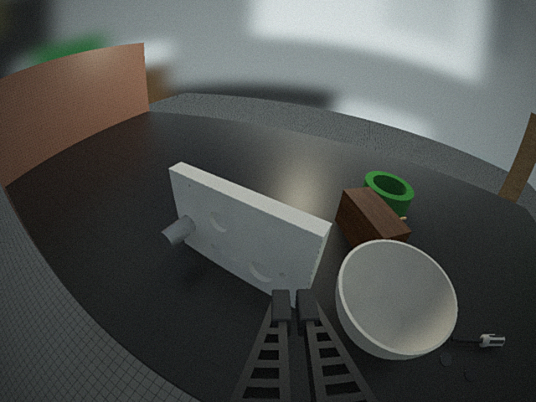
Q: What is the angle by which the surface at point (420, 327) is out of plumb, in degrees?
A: 35
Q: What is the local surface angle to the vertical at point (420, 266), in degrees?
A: 12
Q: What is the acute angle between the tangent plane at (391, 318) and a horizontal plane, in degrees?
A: 0
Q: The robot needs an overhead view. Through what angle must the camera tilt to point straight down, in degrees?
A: 54
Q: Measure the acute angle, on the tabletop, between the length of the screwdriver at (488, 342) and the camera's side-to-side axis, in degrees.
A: 20
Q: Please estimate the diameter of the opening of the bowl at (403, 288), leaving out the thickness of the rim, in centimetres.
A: 14
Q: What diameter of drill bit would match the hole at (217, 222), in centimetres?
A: 3
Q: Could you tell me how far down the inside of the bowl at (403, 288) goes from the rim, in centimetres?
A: 7
